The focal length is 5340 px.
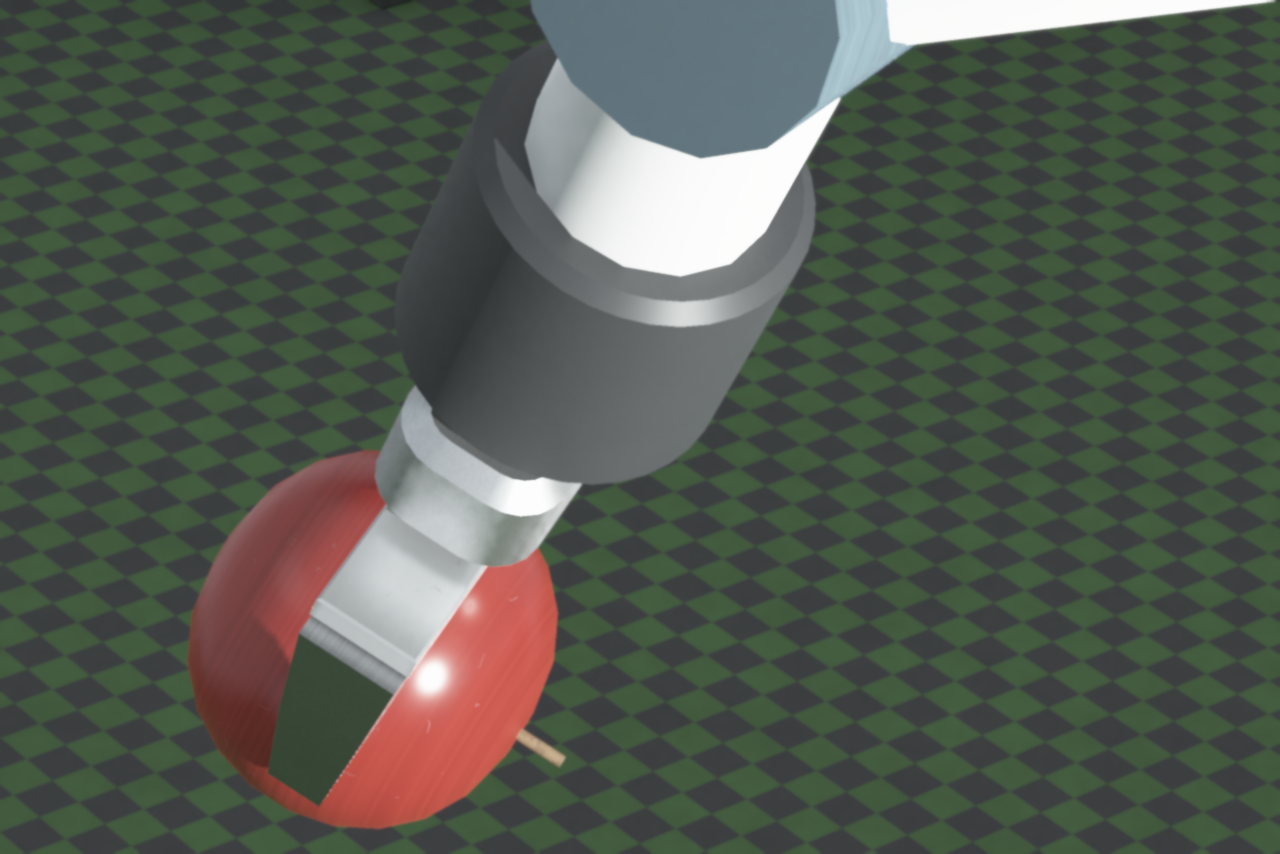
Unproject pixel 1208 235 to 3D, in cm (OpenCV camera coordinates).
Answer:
(38.3, -12.9, 359.8)

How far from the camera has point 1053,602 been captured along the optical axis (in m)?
3.177

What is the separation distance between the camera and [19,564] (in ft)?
10.320

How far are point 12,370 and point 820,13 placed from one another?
2.556m

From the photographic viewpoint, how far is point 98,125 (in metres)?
3.642

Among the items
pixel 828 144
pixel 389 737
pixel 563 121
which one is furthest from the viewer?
pixel 828 144

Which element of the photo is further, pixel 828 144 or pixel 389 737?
pixel 828 144

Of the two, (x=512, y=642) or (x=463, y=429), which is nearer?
(x=463, y=429)

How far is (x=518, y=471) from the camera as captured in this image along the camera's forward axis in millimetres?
944

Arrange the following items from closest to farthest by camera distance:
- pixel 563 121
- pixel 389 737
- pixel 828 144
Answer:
pixel 563 121 → pixel 389 737 → pixel 828 144

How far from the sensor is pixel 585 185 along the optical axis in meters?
0.892

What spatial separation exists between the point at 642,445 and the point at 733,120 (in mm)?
109

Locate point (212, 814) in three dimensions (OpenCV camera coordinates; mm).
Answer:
(-235, 213, 2932)

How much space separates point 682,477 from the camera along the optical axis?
10.756 feet

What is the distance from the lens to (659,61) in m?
0.843

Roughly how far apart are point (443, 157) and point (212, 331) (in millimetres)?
294

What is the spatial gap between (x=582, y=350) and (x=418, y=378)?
44 mm

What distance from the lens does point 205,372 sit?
132.14 inches

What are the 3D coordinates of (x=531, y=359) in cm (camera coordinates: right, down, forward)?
(-1.9, -1.2, 91.5)

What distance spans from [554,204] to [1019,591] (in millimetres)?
2300

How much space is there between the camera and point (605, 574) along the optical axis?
3.174m

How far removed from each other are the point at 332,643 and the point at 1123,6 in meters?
0.209

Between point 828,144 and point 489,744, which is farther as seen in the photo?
point 828,144
